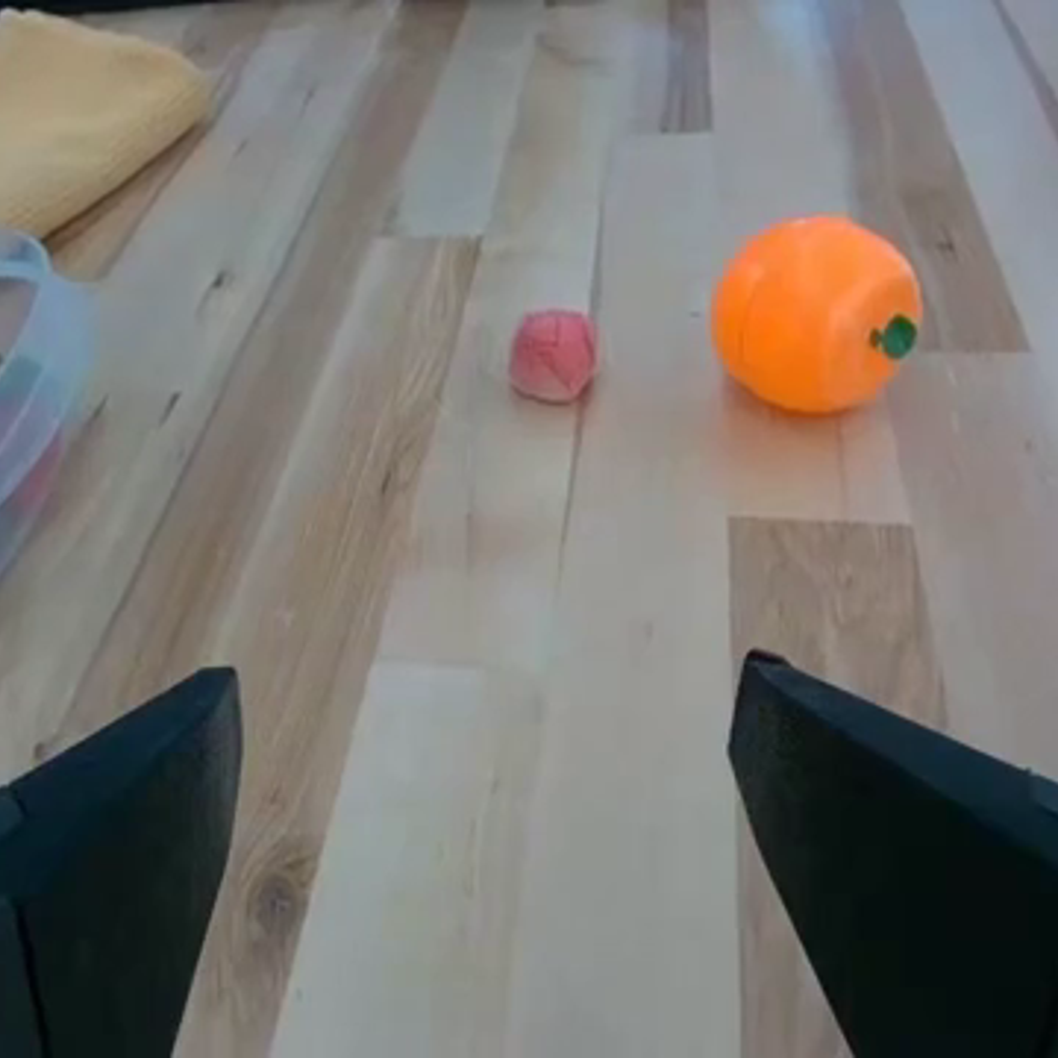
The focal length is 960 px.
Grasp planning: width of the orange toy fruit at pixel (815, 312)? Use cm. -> Just about 5.5 cm.
